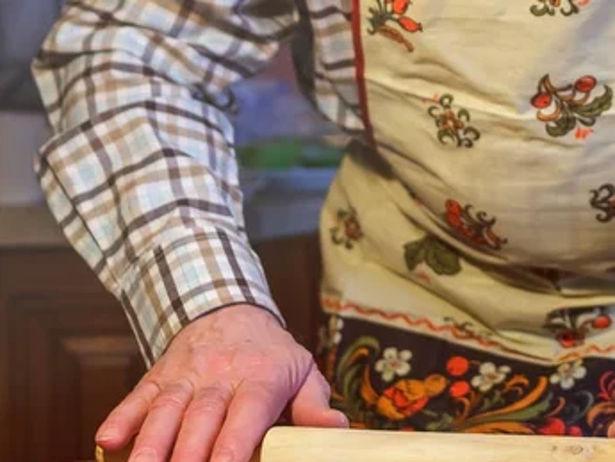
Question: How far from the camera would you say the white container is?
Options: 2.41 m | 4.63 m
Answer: 2.41 m

